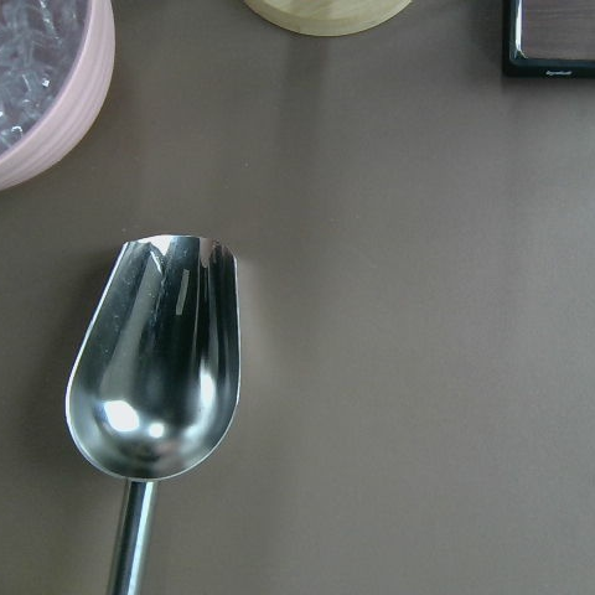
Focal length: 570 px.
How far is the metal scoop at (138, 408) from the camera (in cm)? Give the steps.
Physical size ≈ 9.4 cm
Edge pixels: (69, 381), (221, 441)
Size in the image = √((221 − 69)² + (441 − 381)²) = 163 px
Distance from the camera = focal length × physical size ÷ size in the image = 570 × 9.4 ÷ 163 = 32.9 cm
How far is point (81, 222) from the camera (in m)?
0.371
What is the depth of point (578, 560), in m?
0.359
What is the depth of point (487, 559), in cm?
35.9
